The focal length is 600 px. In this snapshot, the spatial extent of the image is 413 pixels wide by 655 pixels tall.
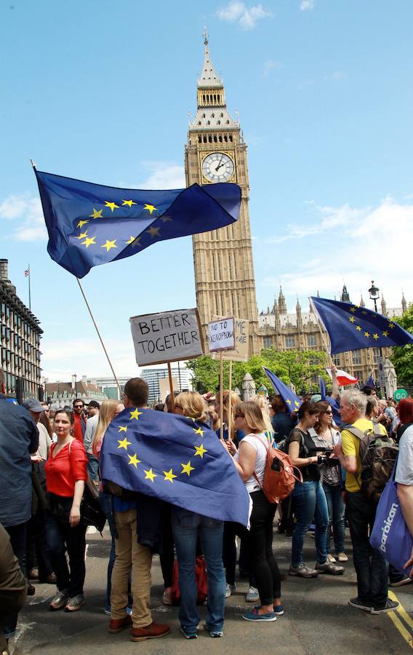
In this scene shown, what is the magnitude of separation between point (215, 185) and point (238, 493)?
10.8ft

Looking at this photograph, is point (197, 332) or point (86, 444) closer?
point (197, 332)

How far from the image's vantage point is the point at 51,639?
197 inches

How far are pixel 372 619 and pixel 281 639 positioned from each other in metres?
0.92

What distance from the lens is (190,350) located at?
5.64 m

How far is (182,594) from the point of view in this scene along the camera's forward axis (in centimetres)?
492

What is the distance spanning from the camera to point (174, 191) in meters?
6.62

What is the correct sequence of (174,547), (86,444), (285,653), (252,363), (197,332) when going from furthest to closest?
(252,363), (86,444), (174,547), (197,332), (285,653)

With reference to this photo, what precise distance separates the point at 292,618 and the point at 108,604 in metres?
1.70

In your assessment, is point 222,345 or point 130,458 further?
point 222,345

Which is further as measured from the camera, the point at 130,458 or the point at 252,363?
the point at 252,363

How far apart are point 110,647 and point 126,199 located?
14.4 feet

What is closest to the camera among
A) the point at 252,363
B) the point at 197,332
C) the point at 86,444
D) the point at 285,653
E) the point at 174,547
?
the point at 285,653

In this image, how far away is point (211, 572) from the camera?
4.98 metres

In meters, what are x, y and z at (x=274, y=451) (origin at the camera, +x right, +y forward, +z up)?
(0.62, 5.47, -1.14)

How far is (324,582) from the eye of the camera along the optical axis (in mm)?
6363

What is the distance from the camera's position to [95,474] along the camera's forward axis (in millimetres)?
9625

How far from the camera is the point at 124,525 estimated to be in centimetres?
506

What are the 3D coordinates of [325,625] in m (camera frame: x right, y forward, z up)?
(1.02, 5.11, -2.55)

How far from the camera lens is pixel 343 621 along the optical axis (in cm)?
517

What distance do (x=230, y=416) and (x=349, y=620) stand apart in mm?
2241

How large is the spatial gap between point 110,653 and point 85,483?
155 centimetres

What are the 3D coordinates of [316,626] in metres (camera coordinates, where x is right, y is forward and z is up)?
(0.94, 5.07, -2.54)
